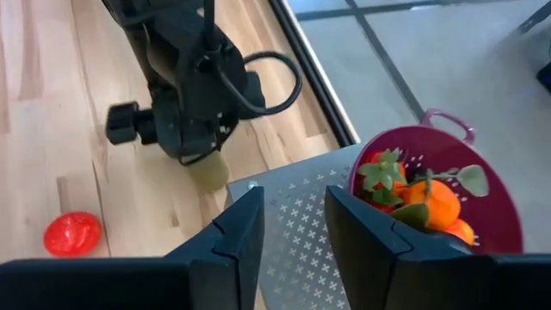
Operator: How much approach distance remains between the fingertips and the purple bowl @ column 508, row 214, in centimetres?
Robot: 10.6
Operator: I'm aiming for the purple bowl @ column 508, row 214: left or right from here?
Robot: right
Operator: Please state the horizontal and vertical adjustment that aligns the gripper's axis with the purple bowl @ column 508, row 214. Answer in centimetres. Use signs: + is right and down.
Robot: 18.7, 7.6
